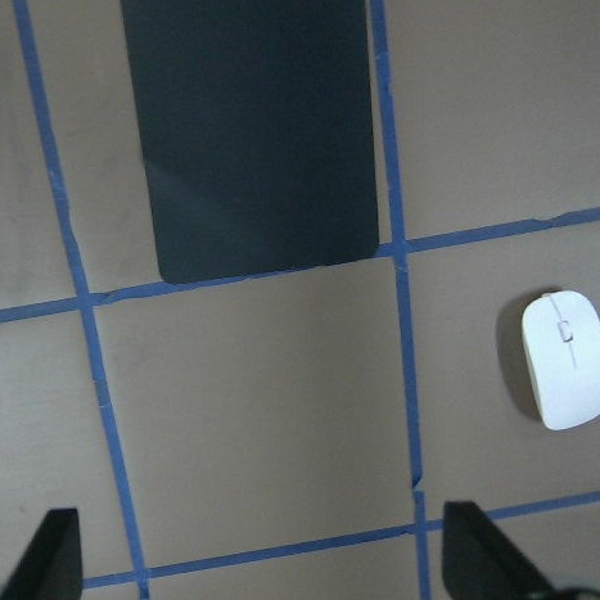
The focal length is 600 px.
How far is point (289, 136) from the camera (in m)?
0.42
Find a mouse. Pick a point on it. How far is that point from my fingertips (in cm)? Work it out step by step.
Where the fingertips would meet: at (257, 518), depth: about 16.0 cm
Mouse: at (563, 334), depth: about 44.6 cm
Ahead = object depth - fingertip depth = 44.6 - 16.0 = 28.6 cm
Right of the fingertips: about 25.0 cm
Down from the fingertips: about -3.4 cm
Straight-line distance = sqrt(ahead^2 + right^2 + down^2) = sqrt(28.6^2 + 25.0^2 + (-3.4)^2) = 38.1 cm
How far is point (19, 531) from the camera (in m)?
0.49
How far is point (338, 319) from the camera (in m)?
0.46
